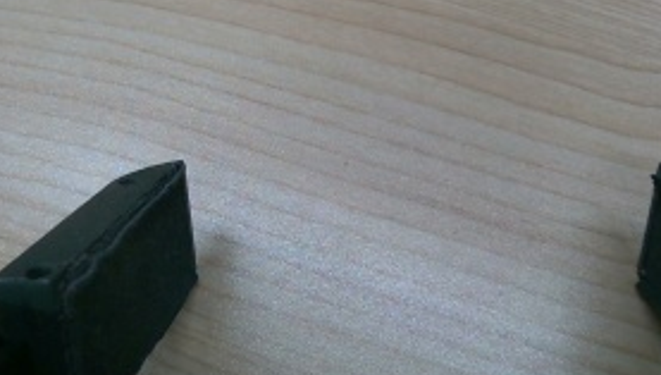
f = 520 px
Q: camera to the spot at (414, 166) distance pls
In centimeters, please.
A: 10.9 cm
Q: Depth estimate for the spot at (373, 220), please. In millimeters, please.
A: 106 mm
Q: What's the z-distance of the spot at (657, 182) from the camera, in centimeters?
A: 7.7 cm
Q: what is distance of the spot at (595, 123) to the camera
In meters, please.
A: 0.110 m
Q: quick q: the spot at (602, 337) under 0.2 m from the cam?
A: yes
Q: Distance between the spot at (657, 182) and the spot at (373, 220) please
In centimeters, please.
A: 5.1 cm
